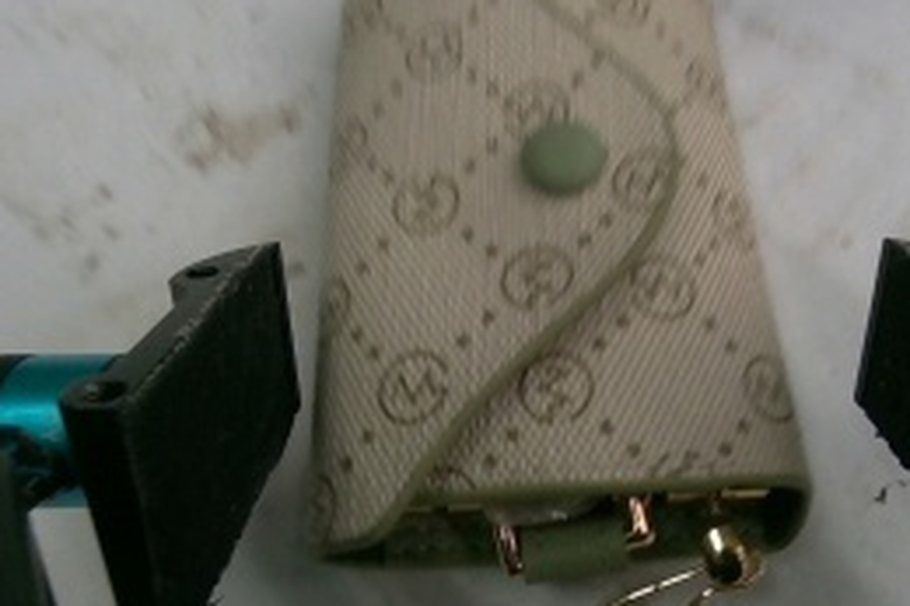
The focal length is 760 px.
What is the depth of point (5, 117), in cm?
13.3
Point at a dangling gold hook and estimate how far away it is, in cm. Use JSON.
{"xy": [733, 565], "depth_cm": 9.7}
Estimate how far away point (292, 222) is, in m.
0.124
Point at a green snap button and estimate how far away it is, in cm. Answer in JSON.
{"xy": [565, 152], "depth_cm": 9.1}
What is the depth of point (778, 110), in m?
0.137
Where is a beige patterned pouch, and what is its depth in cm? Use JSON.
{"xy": [558, 425], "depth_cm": 8.5}
